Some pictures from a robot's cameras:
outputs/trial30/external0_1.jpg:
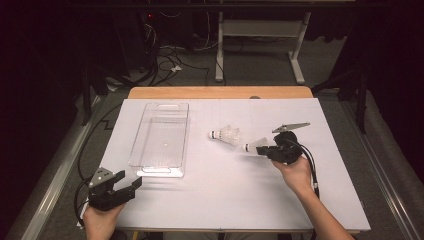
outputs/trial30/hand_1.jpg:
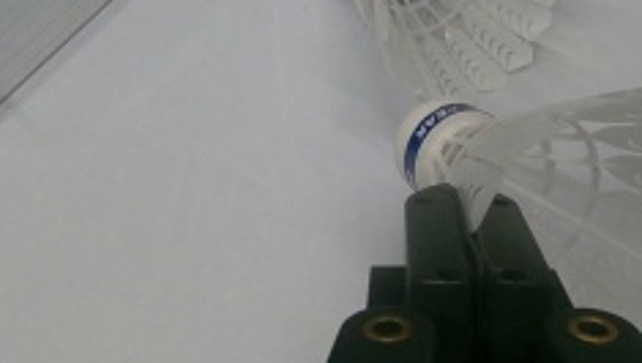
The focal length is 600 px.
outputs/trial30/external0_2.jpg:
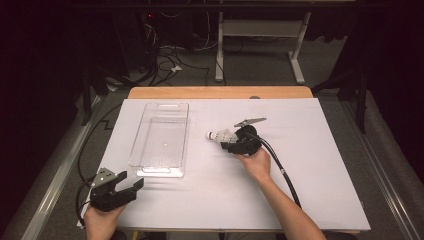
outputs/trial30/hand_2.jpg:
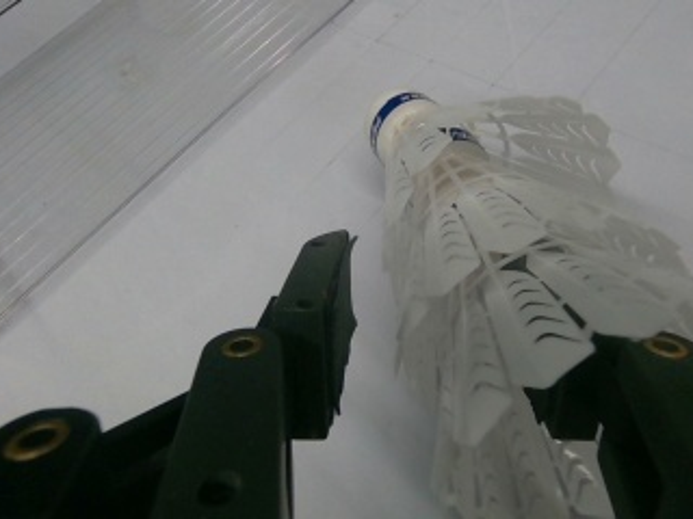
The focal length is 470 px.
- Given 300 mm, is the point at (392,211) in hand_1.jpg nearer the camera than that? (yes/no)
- yes
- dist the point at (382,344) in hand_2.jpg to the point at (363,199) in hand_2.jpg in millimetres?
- 53 mm
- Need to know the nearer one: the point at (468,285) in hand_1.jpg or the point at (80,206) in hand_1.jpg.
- the point at (468,285) in hand_1.jpg
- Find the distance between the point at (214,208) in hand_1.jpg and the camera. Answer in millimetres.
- 213 mm
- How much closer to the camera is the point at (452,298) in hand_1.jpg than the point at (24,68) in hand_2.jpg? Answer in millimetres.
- 204 mm
